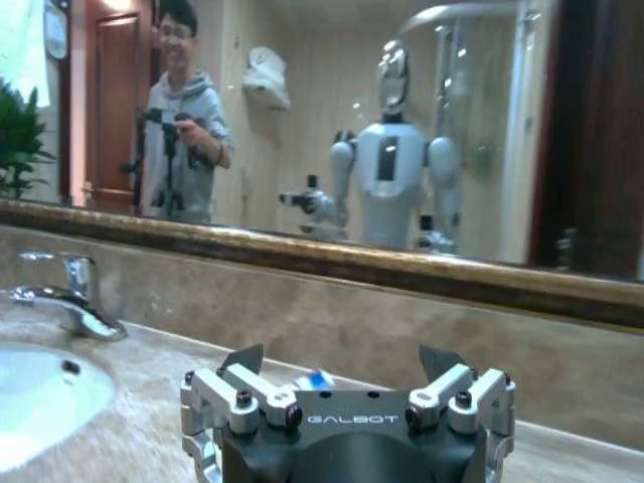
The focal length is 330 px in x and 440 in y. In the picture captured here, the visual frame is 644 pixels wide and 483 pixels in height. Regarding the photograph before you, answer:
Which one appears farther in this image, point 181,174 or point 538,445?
point 181,174

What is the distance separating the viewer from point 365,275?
1.274 ft

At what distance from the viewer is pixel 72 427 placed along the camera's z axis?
390mm

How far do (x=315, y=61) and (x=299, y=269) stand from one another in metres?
1.439

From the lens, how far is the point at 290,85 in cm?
171.1

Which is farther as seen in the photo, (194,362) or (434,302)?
(194,362)

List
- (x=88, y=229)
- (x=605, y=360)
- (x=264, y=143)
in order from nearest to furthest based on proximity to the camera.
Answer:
(x=605, y=360), (x=88, y=229), (x=264, y=143)

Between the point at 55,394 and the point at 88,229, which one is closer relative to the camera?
the point at 55,394

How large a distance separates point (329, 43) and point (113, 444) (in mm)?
1599

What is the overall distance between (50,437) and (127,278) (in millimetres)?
251

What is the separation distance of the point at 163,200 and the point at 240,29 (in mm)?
658

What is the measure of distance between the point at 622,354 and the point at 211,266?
48.3 cm

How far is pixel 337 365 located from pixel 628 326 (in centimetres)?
29.1

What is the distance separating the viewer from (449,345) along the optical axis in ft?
1.161

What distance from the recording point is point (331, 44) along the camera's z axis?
1.638m

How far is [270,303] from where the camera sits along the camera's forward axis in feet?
1.495

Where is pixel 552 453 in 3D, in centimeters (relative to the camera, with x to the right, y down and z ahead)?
(22.4, 15.2, 31.7)

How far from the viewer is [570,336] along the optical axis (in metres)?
0.305

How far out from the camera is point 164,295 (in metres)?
0.545

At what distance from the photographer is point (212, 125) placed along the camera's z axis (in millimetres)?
1146

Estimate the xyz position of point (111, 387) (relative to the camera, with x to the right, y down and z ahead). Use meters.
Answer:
(-0.302, 0.151, 0.463)

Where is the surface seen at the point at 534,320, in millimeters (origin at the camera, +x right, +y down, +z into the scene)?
(205, 54, 315)

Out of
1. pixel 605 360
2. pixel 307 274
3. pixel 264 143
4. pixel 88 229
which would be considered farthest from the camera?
pixel 264 143
